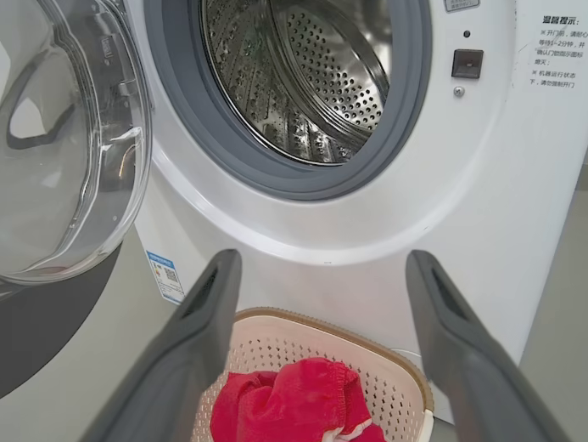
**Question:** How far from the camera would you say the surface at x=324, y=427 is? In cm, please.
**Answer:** About 44.4 cm

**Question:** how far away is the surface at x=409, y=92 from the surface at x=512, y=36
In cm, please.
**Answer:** About 9.0 cm

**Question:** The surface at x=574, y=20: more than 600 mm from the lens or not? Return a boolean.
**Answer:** False

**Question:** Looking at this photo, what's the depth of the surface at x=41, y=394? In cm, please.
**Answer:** About 68.0 cm

